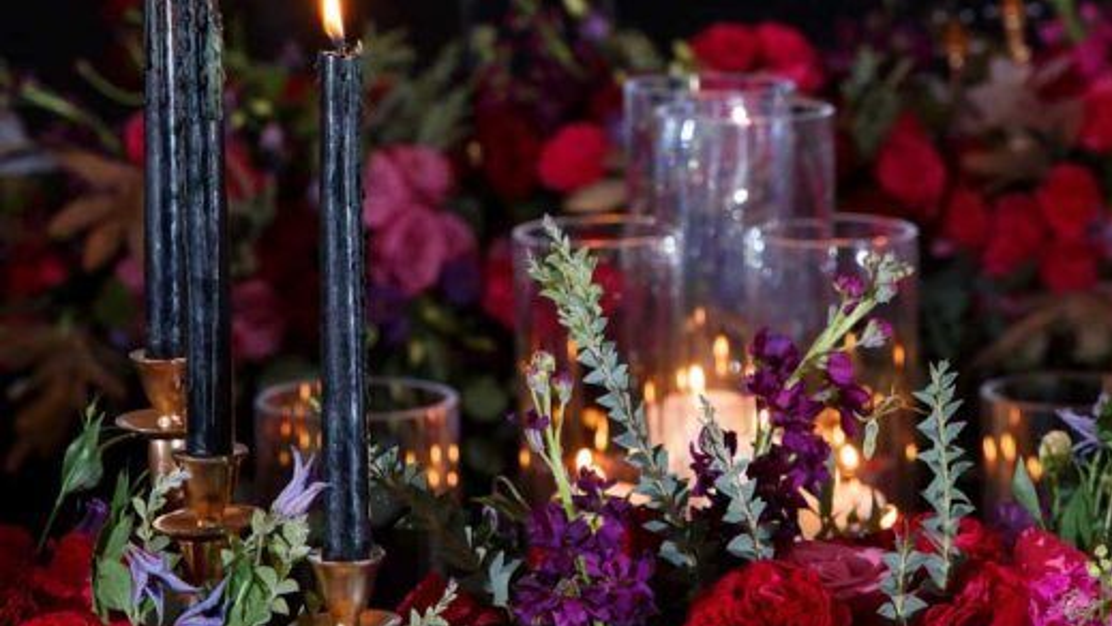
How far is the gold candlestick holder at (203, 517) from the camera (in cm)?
113.2
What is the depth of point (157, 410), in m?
1.210
